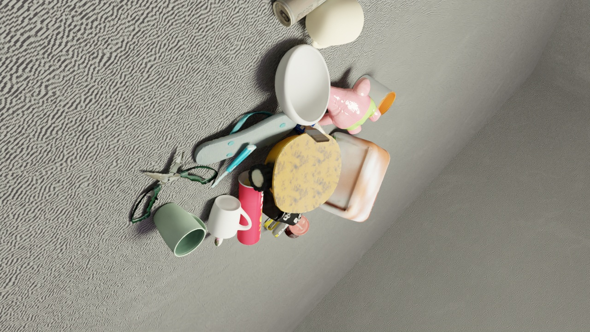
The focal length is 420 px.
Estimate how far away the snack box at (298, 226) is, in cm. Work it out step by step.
Edges: (286, 235), (308, 220)
True span across the line of sight ≈ 9.3 cm
Span in pixels = sqrt((308 - 286)^2 + (235 - 220)^2) = 27 px
Depth = focal length * true span / span in pixels = 420 * 9.3 / 27 = 144.7 cm
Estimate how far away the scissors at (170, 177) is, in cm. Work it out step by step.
Edges: (129, 220), (217, 170)
True span across the line of sight ≈ 22.0 cm
Span in pixels = sqrt((217 - 129)^2 + (220 - 170)^2) = 101 px
Depth = focal length * true span / span in pixels = 420 * 22.0 / 101 = 91.5 cm
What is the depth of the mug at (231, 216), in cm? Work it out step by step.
Edges: (207, 224), (251, 224)
True span across the line of sight ≈ 11.8 cm
Span in pixels = 251 - 207 = 44 px
Depth = focal length * true span / span in pixels = 420 * 11.8 / 44 = 112.6 cm
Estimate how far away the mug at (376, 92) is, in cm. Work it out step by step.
Edges: (363, 75), (387, 111)
True span across the line of sight ≈ 12.9 cm
Span in pixels = sqrt((387 - 363)^2 + (111 - 75)^2) = 43 px
Depth = focal length * true span / span in pixels = 420 * 12.9 / 43 = 126.0 cm
